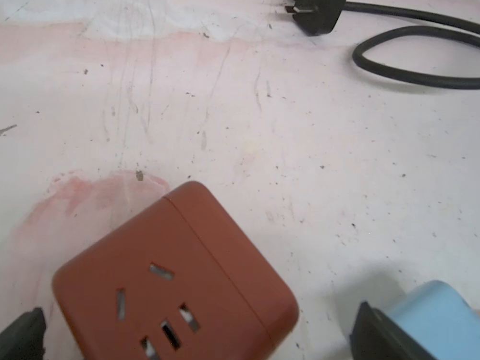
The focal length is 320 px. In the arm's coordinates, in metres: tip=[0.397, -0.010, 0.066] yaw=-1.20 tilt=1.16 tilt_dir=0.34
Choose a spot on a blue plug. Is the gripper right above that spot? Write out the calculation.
Blue plug: at (454, 345)
Where the gripper would land: (201, 329)
Gap right in the image ≈ 0.098 m
Gap up in the image ≈ 0.002 m
Image right, in the arm's axes = (cos(yaw), sin(yaw)) = (cos(-1.20), sin(-1.20)) = (0.362, -0.932)
Image up, in the arm's axes = (-sin(yaw), cos(yaw)) = (0.932, 0.362)
Move = gap right × image right + gap up × image up = 0.098 × (0.362, -0.932) + 0.002 × (0.932, 0.362) = (0.037, -0.091) m
New position = tip + move = (0.397, -0.010) + (0.037, -0.091) = (0.434, -0.101) m
Distance to move = √(0.037² + (-0.091)²) = 0.098 m
Lined up (within 0.02 m)? 0.098 ≥ 0.02, so no
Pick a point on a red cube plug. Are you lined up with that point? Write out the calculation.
Red cube plug: at (176, 315)
Where the gripper would land: (201, 329)
Gap right in the image ≈ -0.007 m
Gap up in the image ≈ 0.002 m
Image right, in the arm's axes = (cos(yaw), sin(yaw)) = (cos(-1.20), sin(-1.20)) = (0.362, -0.932)
Image up, in the arm's axes = (-sin(yaw), cos(yaw)) = (0.932, 0.362)
Move = gap right × image right + gap up × image up = -0.007 × (0.362, -0.932) + 0.002 × (0.932, 0.362) = (-0.001, 0.007) m
New position = tip + move = (0.397, -0.010) + (-0.001, 0.007) = (0.396, -0.003) m
Distance to move = √((-0.001)² + 0.007²) = 0.007 m
Lined up (within 0.02 m)? 0.007 < 0.02, so yes
